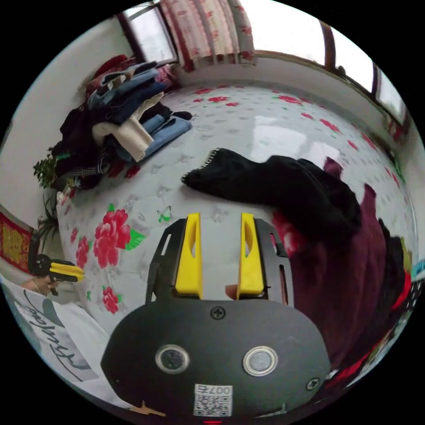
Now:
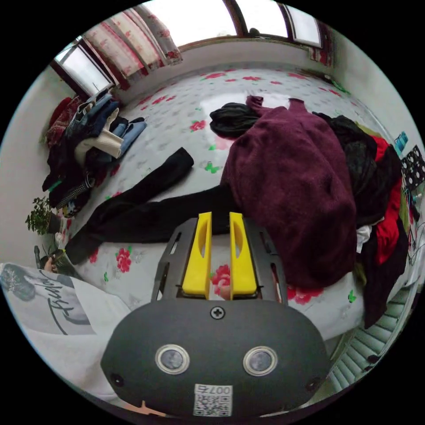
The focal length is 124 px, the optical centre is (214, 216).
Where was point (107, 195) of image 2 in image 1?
[113, 202]
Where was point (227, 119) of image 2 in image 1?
[301, 194]
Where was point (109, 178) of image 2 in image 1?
[123, 178]
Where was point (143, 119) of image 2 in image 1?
[190, 117]
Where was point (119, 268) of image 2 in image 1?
[105, 304]
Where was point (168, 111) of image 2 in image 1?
[223, 121]
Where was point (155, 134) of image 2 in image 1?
[196, 149]
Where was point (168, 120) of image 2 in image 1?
[219, 136]
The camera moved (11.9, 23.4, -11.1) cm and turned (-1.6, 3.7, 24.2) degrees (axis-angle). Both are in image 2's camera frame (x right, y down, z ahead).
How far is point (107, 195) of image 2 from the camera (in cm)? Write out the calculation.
Match in image 1: (113, 202)
Lens distortion: too large to triangulate
Depth: about 52.3 cm
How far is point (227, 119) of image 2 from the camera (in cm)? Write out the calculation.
Match in image 1: (301, 194)
Lens distortion: too large to triangulate
Depth: about 40.9 cm
